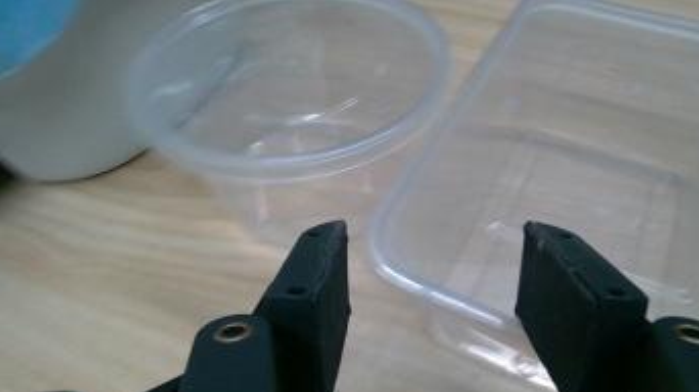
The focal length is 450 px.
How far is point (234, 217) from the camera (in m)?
0.208
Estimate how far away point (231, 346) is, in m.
0.066
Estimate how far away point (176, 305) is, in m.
0.180
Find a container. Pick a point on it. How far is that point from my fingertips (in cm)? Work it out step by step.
Where the fingertips would meet: pixel (433, 268), depth ≈ 11.2 cm
Container: pixel (289, 86), depth ≈ 26.7 cm
Ahead = object depth − fingertip depth = 26.7 − 11.2 = 15.5 cm
Right of the fingertips ≈ -7.4 cm
Down from the fingertips ≈ -10.1 cm
Distance = √(ahead² + right² + down²) = √(15.5² + (-7.4)² + (-10.1)²) = 19.9 cm
